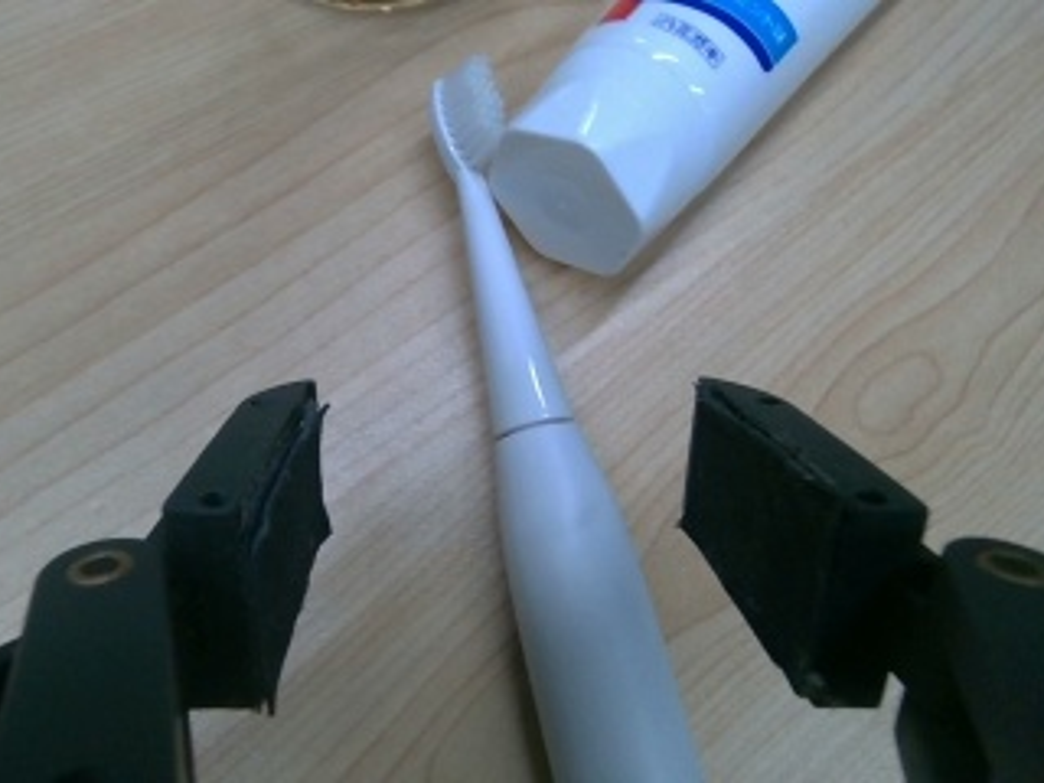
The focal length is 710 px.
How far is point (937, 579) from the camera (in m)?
0.067
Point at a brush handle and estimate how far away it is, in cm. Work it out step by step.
Pixel: (605, 690)
Edges: (520, 626), (646, 595)
Apparent size = sqrt((646 - 520)**2 + (626 - 595)**2) = 130 px
True size ~ 2.3 cm
Depth = focal length * true size / apparent size = 710 * 2.3 / 130 = 12.6 cm
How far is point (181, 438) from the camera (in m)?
0.147
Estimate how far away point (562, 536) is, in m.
0.125
